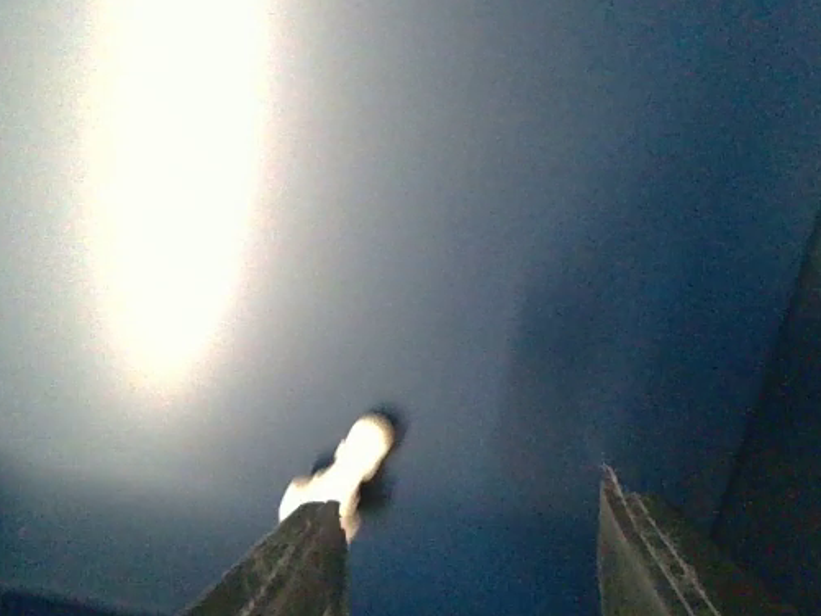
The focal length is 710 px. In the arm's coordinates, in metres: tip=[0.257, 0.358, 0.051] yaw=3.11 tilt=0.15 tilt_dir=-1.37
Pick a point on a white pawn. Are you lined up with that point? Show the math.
White pawn: pixel (361, 452)
Where the gripper would land: (497, 403)
Offset right in the picture ≈ -0.028 m
Offset up in the picture ≈ -0.010 m
Picture right, in the arm's axes = (cos(yaw), sin(yaw)) = (cos(3.11), sin(3.11)) = (-1.000, 0.032)
Picture up, in the arm's axes = (-sin(yaw), cos(yaw)) = (-0.032, -1.000)
Move = offset right * picture right + offset up * picture up = -0.028 * (-1.000, 0.032) + (-0.010) * (-0.032, -1.000) = (0.028, 0.009) m
New position = tip + move = (0.257, 0.358) + (0.028, 0.009) = (0.285, 0.367) m
Distance to move = sqrt(0.028^2 + 0.009^2) = 0.029 m
Lined up (within 0.02 m)? 0.029 >= 0.02, so no
